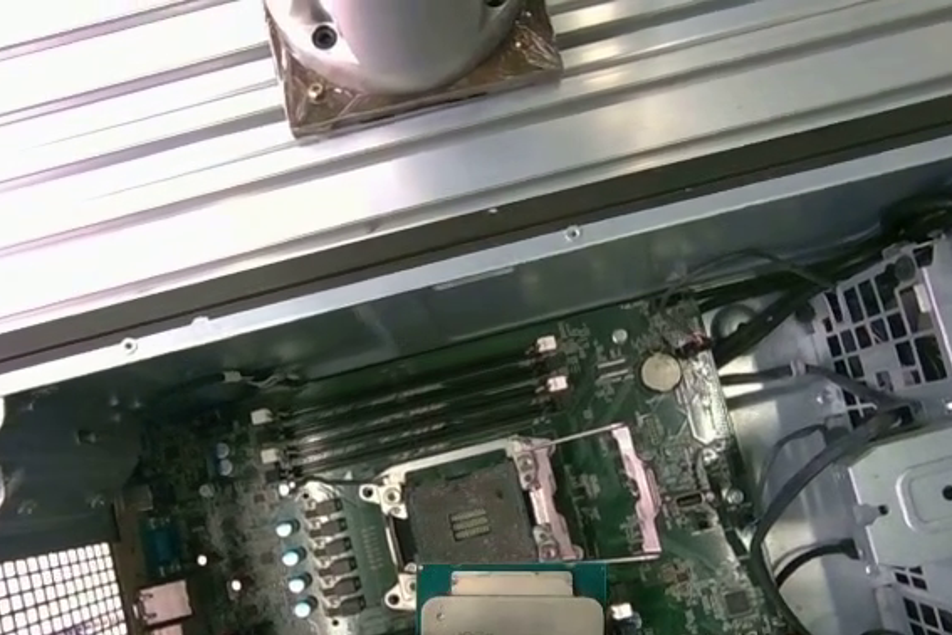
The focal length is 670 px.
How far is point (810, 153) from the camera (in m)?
0.20
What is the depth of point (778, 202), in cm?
20.4
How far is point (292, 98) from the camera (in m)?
0.38
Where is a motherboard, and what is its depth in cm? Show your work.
Pixel: (570, 440)
Opposite edges: (185, 629), (750, 509)
Size in the image = sqrt((750 - 185)**2 + (629 - 509)**2) = 578 px
Physical size ~ 28.6 cm
Depth = focal length * physical size / size in the image = 670 * 28.6 / 578 = 33.2 cm
